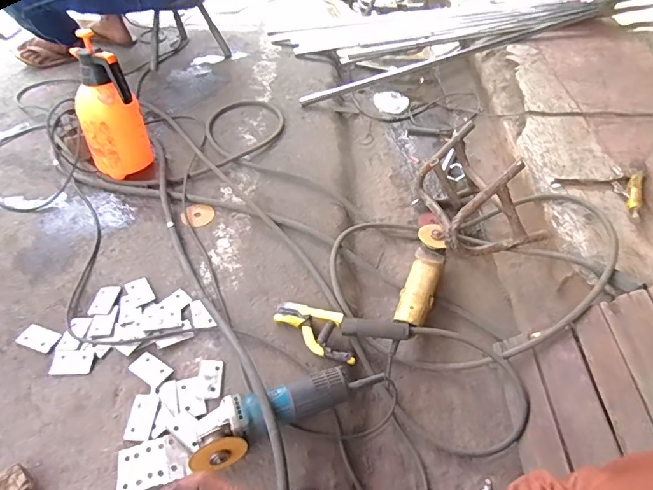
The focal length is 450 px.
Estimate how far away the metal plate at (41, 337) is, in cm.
83.2
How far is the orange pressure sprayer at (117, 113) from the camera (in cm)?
106.3
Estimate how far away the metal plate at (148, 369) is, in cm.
78.5
